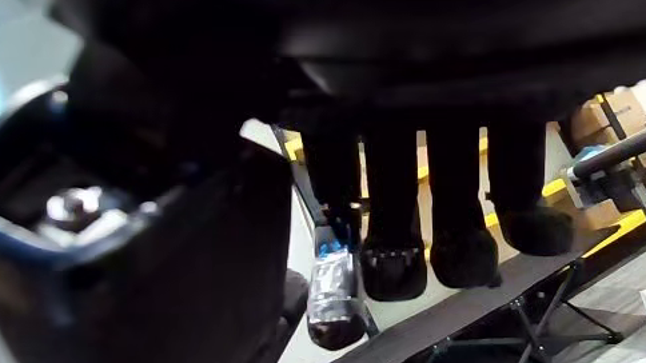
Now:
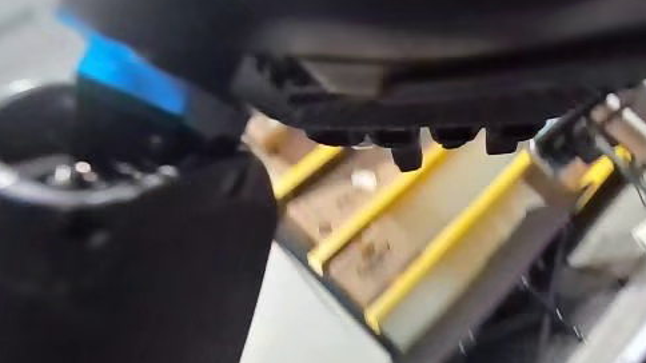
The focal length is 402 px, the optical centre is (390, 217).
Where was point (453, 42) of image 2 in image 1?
on the gripper
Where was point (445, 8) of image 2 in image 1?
on the gripper
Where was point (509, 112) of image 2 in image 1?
on the gripper
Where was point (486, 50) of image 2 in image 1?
on the gripper
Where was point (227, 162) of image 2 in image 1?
on the gripper
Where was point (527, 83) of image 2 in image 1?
on the gripper
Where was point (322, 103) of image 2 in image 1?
on the gripper
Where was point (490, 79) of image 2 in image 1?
on the gripper
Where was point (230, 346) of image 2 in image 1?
on the gripper
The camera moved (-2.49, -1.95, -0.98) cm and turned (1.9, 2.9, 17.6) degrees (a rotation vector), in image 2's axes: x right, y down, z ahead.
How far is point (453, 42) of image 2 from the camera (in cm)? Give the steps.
Match in image 1: it moves with the camera, so can't triangulate
Depth: about 5.3 cm
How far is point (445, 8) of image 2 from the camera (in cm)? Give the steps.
Match in image 1: it moves with the camera, so can't triangulate
Depth: about 4.9 cm
